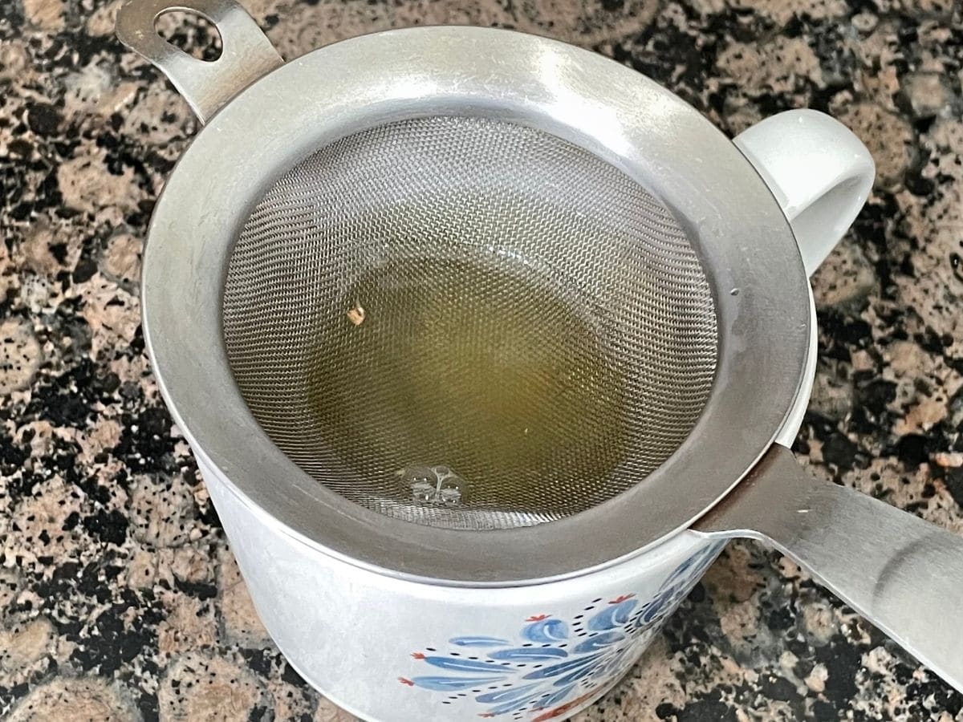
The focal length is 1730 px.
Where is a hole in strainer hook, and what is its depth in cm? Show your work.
Position in the image: (189, 34)
Opposite edges: (157, 16), (221, 50)
Size in pixels = sqrt((221 - 157)^2 + (50 - 16)^2) = 72 px
True size ≈ 1.2 cm
Distance from the camera = focal length * true size / size in pixels = 1730 * 1.2 / 72 = 28.8 cm
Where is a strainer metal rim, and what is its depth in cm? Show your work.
Position in the image: (541, 104)
Opposite edges: (151, 239), (806, 326)
Size in pixels = sqrt((806 - 151)^2 + (326 - 239)^2) = 661 px
True size ≈ 7.8 cm
Distance from the camera = focal length * true size / size in pixels = 1730 * 7.8 / 661 = 20.4 cm
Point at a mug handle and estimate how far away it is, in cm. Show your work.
Position in the image: (810, 174)
Opposite edges: (781, 112), (839, 237)
Size in pixels = sqrt((839 - 781)^2 + (237 - 112)^2) = 138 px
True size ≈ 1.7 cm
Distance from the camera = focal length * true size / size in pixels = 1730 * 1.7 / 138 = 21.3 cm
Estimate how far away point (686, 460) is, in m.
0.195
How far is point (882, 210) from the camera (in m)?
0.279
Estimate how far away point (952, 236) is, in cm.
27.8
